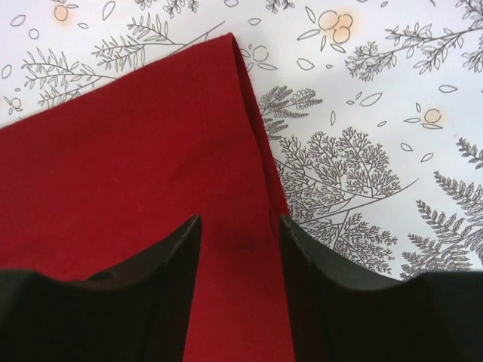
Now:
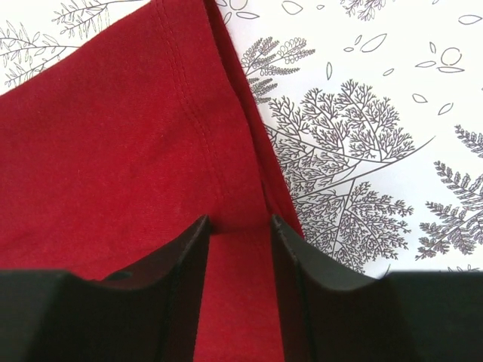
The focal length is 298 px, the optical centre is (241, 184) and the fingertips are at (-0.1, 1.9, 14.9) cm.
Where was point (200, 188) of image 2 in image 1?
[212, 209]
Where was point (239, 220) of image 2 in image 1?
[245, 240]
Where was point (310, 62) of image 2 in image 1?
[317, 109]
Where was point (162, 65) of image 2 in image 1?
[189, 101]
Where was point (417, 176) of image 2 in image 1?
[402, 211]
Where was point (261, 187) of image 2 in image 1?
[268, 211]
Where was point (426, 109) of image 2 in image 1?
[411, 156]
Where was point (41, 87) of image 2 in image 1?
[74, 111]
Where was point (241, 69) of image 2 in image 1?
[258, 110]
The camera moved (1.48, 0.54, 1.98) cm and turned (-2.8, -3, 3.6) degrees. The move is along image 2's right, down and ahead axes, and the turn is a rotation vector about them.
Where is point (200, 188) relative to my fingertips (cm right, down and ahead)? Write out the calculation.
Same point in image 1: (212, 209)
Lens distortion: small
With the camera's turn undone = (212, 209) rotated by (2.8, 3, -3.6) degrees = (229, 196)
Parallax in x = 229 − 200 = 29 px
Pixels from centre = 229 − 241 = -12 px
Depth = (focal length × move right − pixels from centre × move ahead) ÷ parallax = (298 × 1.48 − (-12) × 1.98) ÷ 29 = (441.04 − (-23.76)) ÷ 29 = 464.8 ÷ 29 = 16.0 cm
Right of the camera = (x − centre x) × depth ÷ focal length = (200 − 241) × 16.0 ÷ 298 = -2.2 cm
Down from the camera = (y − centre y) × depth ÷ focal length = (188 − 184) × 16.0 ÷ 298 = 0.2 cm
Offset = (right, down, depth) − fingertips = (-2.2, 0.2, 16.0) − (-0.1, 1.9, 14.9) = (-2.1, -1.7, 1.1) cm
Is that point where the fingertips would close? no
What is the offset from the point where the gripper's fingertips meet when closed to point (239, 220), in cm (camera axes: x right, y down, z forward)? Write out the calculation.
Same point in image 1: (245, 240)
Lens distortion: small
With the camera's turn undone = (245, 240) rotated by (2.8, 3, -3.6) degrees = (264, 224)
Parallax in x = 264 − 239 = 25 px
Pixels from centre = 264 − 241 = 23 px
Depth = (focal length × move right − pixels from centre × move ahead) ÷ parallax = (298 × 1.48 − 23 × 1.98) ÷ 25 = (441.04 − 45.54) ÷ 25 = 395.5 ÷ 25 = 15.8 cm
Right of the camera = (x − centre x) × depth ÷ focal length = (239 − 241) × 15.8 ÷ 298 = -0.1 cm
Down from the camera = (y − centre y) × depth ÷ focal length = (220 − 184) × 15.8 ÷ 298 = 1.9 cm
Offset = (right, down, depth) − fingertips = (-0.1, 1.9, 15.8) − (-0.1, 1.9, 14.9) = (0.0, 0.0, 0.9) cm
Is that point where the fingertips would close? maybe
